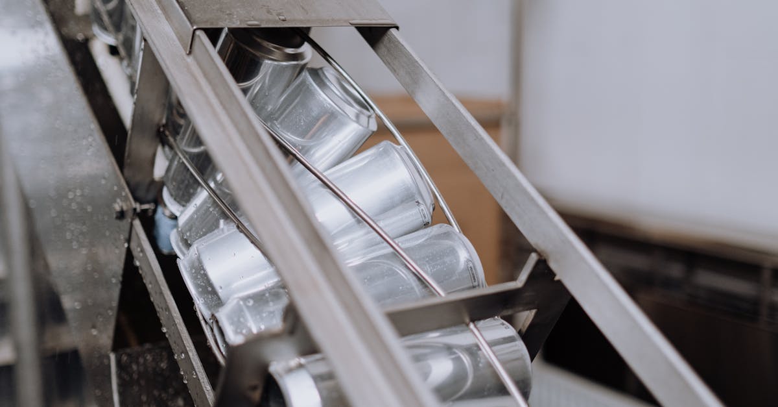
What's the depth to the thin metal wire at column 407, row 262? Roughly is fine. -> Around 44 cm.
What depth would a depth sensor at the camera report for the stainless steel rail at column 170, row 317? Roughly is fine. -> Roughly 49 cm.
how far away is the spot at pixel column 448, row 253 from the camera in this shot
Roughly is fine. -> The camera is 48 cm from the spot at pixel column 448, row 253.
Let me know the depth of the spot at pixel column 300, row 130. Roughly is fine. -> The depth is 51 cm.
